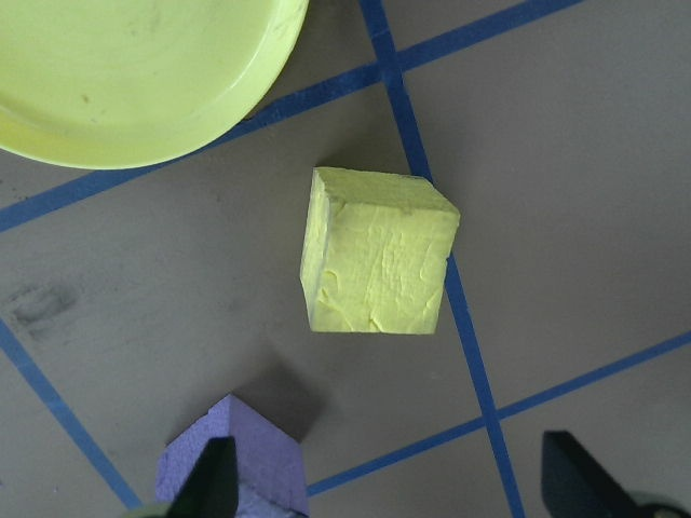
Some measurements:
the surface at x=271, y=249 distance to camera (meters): 0.27
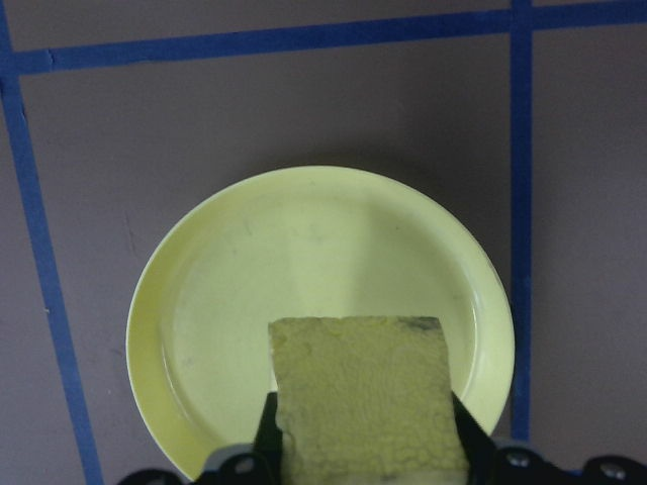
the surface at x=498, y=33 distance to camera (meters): 0.21
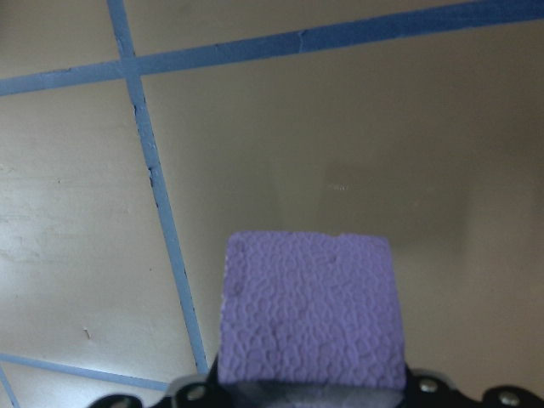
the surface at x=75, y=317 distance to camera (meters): 0.32
